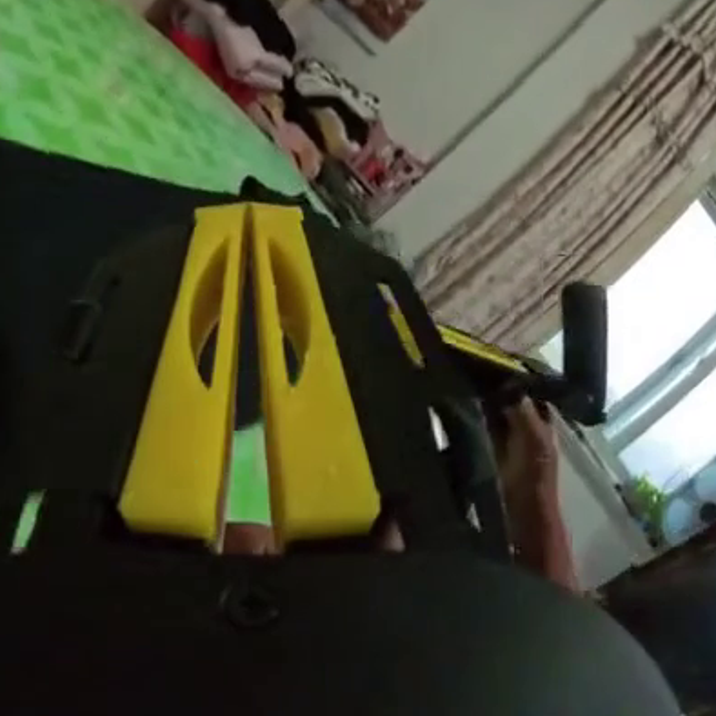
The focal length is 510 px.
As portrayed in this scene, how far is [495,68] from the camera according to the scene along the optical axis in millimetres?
2776

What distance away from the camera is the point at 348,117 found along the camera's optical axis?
98.13 inches

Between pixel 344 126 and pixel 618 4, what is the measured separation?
1.953 m

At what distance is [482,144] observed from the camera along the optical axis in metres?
2.844

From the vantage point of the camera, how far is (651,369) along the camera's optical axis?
3.557 meters

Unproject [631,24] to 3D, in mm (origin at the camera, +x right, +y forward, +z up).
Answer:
(1808, 2498, 1833)

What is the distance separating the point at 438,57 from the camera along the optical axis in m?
2.808

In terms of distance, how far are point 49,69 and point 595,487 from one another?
3.683m

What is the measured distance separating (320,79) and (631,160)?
181.4 centimetres

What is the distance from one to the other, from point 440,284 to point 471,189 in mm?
604

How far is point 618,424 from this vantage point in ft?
11.895

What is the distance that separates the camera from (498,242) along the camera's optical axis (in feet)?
9.079

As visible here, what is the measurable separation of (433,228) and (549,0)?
1.637m

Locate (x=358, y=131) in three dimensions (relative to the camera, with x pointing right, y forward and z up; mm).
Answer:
(39, 2595, 1203)

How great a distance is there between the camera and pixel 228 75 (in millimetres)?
1724

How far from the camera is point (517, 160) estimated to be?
2.825 metres

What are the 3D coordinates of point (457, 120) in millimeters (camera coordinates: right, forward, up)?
(658, 2901, 1391)

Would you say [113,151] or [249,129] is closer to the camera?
[113,151]

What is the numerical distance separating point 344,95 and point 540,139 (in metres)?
1.213
